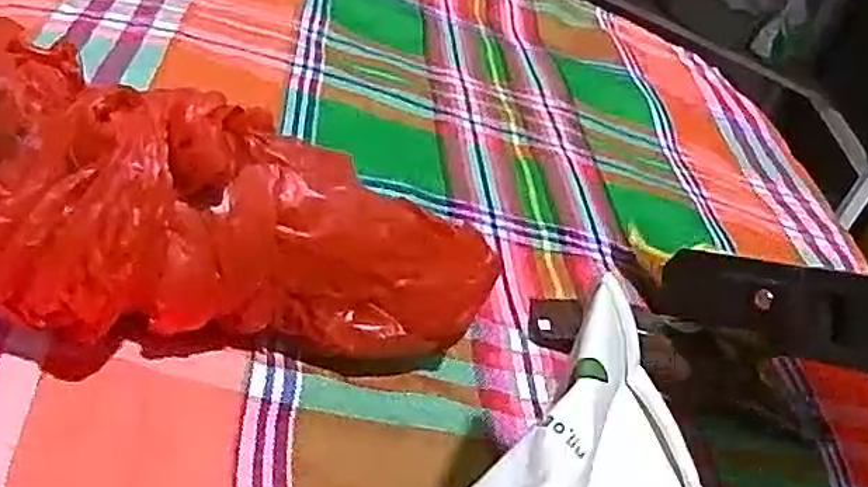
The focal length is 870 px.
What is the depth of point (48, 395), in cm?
15.0
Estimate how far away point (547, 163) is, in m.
0.300
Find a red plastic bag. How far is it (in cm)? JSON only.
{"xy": [91, 209], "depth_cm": 13.5}
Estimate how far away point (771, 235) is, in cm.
33.5
